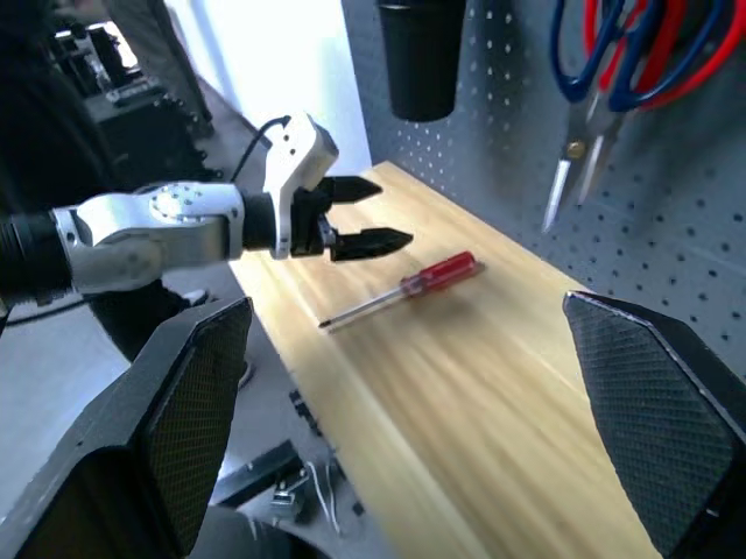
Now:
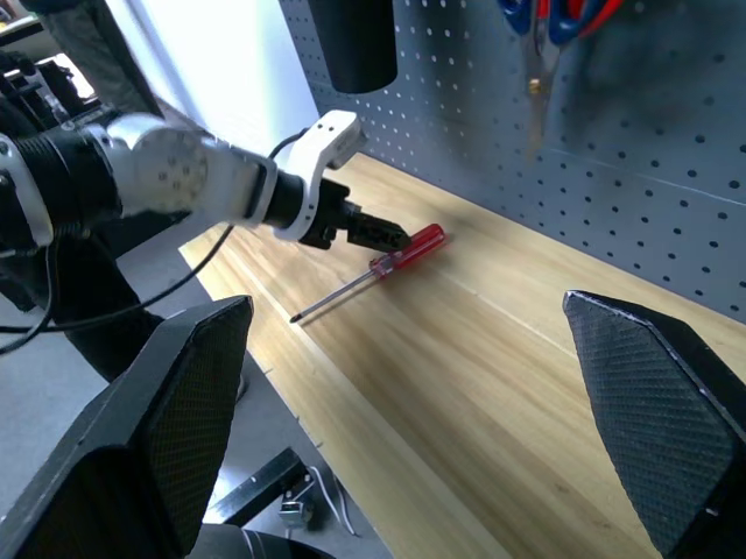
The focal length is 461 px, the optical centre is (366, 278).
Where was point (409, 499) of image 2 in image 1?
[416, 512]
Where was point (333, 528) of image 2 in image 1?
[321, 524]
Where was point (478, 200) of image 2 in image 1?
[511, 234]
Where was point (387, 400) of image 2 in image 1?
[405, 415]
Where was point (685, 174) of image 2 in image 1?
[719, 246]
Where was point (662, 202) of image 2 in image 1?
[692, 268]
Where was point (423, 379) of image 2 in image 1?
[441, 400]
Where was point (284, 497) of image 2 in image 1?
[278, 488]
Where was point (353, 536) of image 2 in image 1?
[338, 535]
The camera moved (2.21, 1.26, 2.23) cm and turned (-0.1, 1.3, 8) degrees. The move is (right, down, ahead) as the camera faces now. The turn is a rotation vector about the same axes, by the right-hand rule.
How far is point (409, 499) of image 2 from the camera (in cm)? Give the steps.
Same point in image 1: (416, 512)
Lens distortion: small
Corrected for the turn = (416, 512) rotated by (0.1, -1.3, -8) degrees = (437, 502)
Disparity in x = 437 - 409 = 28 px
Pixels from centre = 437 - 366 = 71 px
Depth = (focal length * move right - pixels from centre * move ahead) / disparity = (461 * 2.21 - 71 * 2.23) / 28 = (1018.81 - 158.33) / 28 = 860.48 / 28 = 30.7 cm
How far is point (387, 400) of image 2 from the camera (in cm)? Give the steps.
Same point in image 1: (405, 415)
Lens distortion: small
Corrected for the turn = (405, 415) rotated by (0.1, -1.3, -8) degrees = (413, 408)
Disparity in x = 413 - 387 = 26 px
Pixels from centre = 413 - 366 = 47 px
Depth = (focal length * move right - pixels from centre * move ahead) / disparity = (461 * 2.21 - 47 * 2.23) / 26 = (1018.81 - 104.81) / 26 = 914 / 26 = 35.2 cm
